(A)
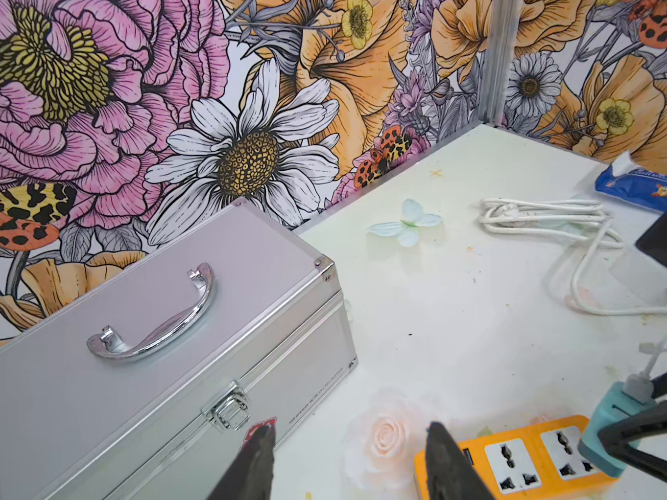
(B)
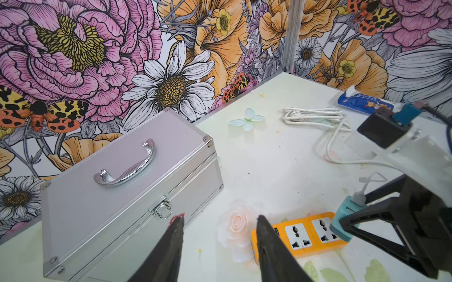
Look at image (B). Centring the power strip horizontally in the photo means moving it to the left.
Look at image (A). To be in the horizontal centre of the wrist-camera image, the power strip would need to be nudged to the left.
